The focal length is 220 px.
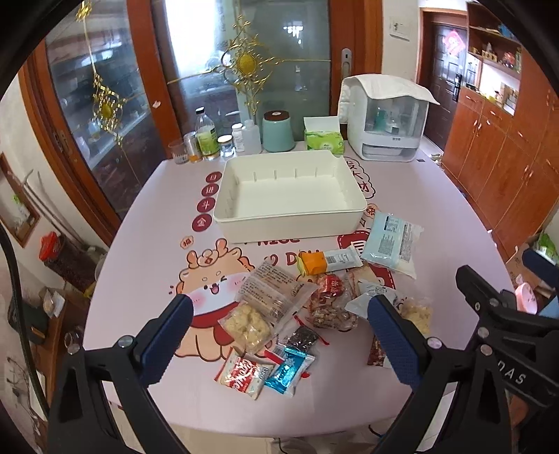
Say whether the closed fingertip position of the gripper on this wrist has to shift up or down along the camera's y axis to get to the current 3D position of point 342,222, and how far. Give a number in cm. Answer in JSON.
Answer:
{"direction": "up", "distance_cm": 6.4}

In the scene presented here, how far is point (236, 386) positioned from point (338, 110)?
0.83m

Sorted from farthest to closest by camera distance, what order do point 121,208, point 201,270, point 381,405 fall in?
point 121,208 → point 201,270 → point 381,405

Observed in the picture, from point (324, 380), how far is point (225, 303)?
23.0 centimetres

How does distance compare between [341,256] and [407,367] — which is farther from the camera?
[341,256]

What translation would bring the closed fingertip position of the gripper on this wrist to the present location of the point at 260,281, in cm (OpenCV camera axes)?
(-3.0, 4.3, 23.6)

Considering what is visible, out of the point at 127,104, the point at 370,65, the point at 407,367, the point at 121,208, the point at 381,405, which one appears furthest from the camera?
the point at 121,208

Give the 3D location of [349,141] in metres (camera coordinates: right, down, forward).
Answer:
(0.266, -0.353, 0.710)

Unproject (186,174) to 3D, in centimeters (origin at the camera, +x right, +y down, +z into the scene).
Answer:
(-32.5, -22.0, 69.4)

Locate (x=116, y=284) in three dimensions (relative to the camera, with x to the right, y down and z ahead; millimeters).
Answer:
(-412, 122, 423)

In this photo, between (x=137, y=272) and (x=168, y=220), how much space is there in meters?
0.17

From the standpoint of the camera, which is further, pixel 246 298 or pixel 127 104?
pixel 127 104

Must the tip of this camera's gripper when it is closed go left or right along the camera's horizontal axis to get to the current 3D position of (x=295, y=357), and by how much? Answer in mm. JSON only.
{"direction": "right", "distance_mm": 27}

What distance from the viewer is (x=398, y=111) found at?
52.4 cm

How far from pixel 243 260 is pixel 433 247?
0.45m

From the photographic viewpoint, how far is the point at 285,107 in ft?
2.32

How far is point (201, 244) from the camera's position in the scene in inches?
19.10

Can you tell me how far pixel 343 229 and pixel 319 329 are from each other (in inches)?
8.61

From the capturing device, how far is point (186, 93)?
614 mm

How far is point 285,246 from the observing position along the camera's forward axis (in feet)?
1.53

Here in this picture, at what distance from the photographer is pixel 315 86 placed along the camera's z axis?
2.102 feet

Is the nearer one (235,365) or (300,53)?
(235,365)

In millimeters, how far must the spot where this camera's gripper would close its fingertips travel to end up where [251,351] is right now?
243

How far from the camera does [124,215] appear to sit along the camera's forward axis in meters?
1.09

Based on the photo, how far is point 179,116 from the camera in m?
0.68

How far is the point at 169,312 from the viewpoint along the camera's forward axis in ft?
0.28

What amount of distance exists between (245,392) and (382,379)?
227 mm
